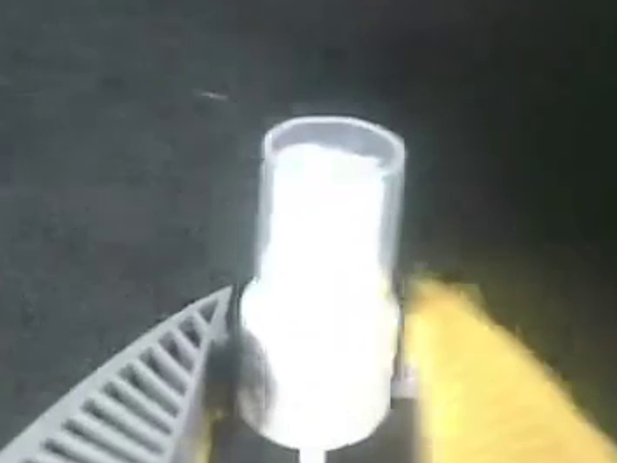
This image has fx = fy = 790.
the surface at column 239, row 437 ↔ the surface at column 201, row 176 distance: 2.1 inches
depth order the surface at column 63, row 237 vs the surface at column 339, row 418 - farther: the surface at column 63, row 237
depth reading for the surface at column 65, row 296: 5.8 inches
